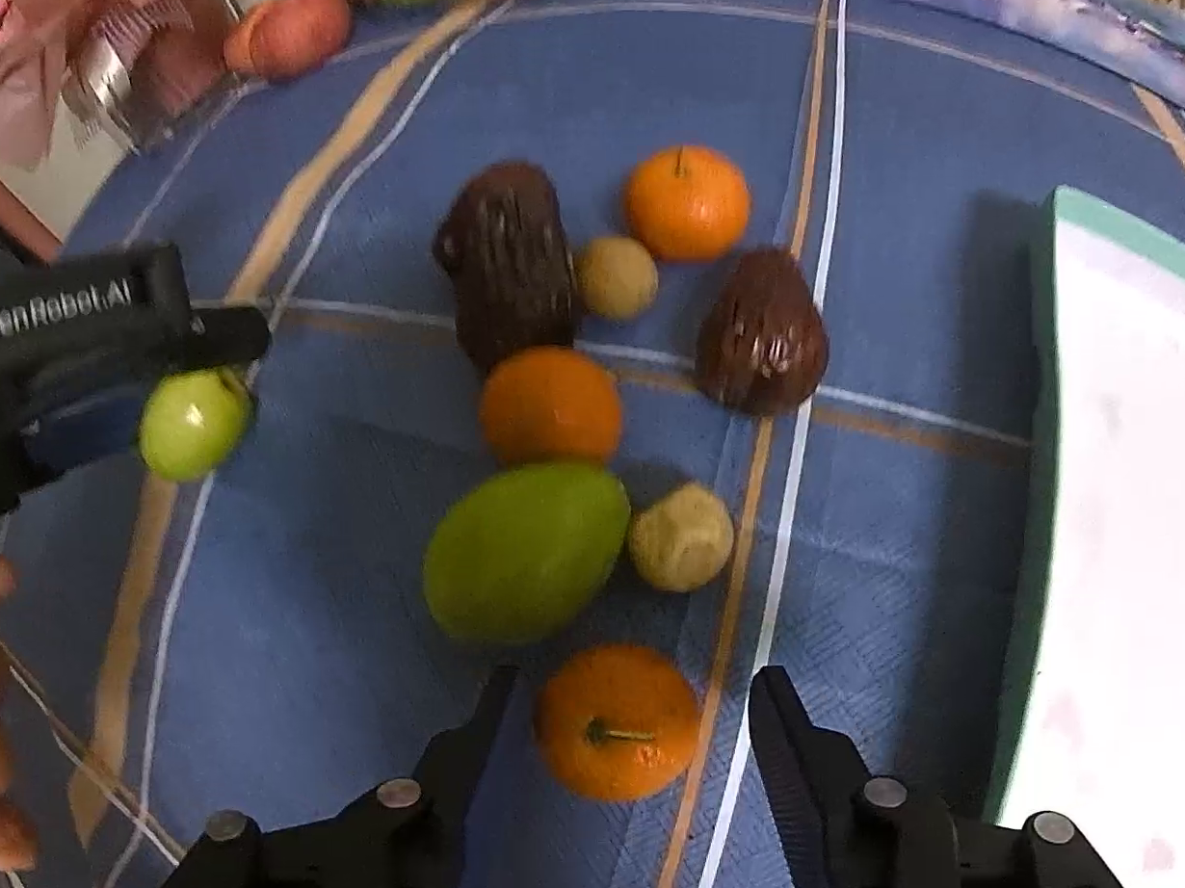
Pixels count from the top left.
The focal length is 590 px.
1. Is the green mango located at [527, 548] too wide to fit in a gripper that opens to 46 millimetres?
no
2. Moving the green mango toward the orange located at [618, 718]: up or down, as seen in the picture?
down
